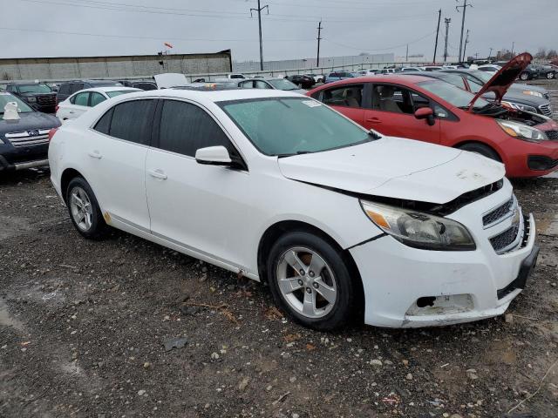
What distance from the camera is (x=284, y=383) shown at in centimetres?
268

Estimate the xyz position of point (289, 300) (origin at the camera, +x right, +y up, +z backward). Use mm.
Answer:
(70, -639, -3180)

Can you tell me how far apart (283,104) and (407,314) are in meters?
2.10

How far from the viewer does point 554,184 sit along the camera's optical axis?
256 inches

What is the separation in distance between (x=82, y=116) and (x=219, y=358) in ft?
10.9

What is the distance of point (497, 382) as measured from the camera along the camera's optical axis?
8.45 feet

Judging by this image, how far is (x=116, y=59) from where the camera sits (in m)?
47.2

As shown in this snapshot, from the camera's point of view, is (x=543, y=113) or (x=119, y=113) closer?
(x=119, y=113)

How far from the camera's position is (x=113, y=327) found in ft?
11.0

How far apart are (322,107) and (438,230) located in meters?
2.04

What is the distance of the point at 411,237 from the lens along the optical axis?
8.62 feet

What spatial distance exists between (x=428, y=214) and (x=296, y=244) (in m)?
0.84

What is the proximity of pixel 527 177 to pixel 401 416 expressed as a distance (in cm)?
482

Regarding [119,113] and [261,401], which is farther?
[119,113]

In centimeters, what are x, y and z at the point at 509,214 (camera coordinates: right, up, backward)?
(153, -4, -301)

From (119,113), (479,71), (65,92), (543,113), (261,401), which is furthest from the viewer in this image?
(65,92)

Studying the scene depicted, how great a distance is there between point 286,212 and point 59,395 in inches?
68.6

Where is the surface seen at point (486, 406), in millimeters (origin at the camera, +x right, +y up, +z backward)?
(1108, -1053, -2418)

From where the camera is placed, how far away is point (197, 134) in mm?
3652

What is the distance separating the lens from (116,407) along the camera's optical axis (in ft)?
8.41

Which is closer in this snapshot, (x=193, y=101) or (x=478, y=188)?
(x=478, y=188)

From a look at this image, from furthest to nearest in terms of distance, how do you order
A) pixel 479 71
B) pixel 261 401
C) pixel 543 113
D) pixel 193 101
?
pixel 479 71 → pixel 543 113 → pixel 193 101 → pixel 261 401

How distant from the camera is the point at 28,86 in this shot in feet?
69.6
